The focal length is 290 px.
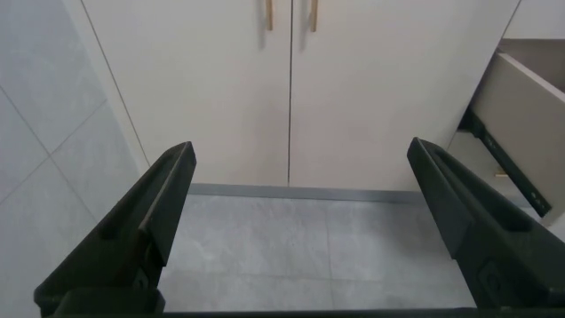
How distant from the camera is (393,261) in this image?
848 millimetres

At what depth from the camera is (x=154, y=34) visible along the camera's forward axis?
1.975 ft

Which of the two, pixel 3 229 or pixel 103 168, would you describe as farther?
pixel 103 168

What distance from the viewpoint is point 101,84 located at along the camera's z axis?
2.238 ft

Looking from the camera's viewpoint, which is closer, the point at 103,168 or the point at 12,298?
the point at 12,298

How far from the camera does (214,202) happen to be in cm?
101.3

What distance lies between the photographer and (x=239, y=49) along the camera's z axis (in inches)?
24.34

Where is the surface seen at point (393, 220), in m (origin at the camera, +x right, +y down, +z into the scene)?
(0.366, 0.204, 0.949)

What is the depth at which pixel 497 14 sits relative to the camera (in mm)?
547

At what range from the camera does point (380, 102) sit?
690 mm

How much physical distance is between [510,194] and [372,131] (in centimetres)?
49.9

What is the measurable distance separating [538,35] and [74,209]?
1.025 meters

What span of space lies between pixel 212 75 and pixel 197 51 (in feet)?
0.202

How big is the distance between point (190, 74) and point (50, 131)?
29.7 centimetres

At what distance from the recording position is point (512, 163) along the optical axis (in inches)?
22.05

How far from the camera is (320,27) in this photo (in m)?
0.581

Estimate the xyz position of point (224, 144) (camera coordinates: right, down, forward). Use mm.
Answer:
(-158, -40, 797)

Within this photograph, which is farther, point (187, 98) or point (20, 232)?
point (187, 98)

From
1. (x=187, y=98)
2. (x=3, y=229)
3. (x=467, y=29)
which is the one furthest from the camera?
(x=187, y=98)

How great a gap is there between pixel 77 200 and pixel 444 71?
2.789ft

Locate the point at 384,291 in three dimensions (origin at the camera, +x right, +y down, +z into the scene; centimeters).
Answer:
(28.1, 36.5, 78.5)

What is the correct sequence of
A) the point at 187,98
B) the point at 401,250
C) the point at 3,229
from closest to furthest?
the point at 3,229
the point at 187,98
the point at 401,250

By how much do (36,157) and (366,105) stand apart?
2.248 ft
